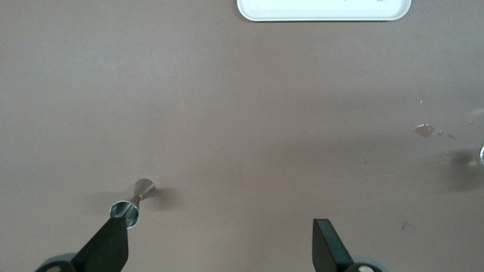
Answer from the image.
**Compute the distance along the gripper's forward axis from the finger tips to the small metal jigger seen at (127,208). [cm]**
32.8

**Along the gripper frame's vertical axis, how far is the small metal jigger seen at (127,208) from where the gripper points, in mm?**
down 111

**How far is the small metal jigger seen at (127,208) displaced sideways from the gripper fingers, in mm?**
left 169

